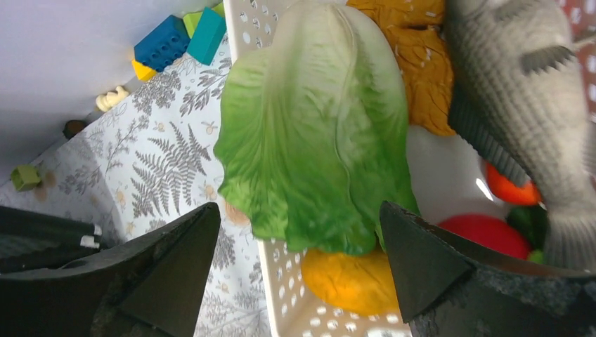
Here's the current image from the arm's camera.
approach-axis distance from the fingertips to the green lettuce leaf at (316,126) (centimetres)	5
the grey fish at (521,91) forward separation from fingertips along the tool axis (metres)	0.05
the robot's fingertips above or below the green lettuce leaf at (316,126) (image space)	below
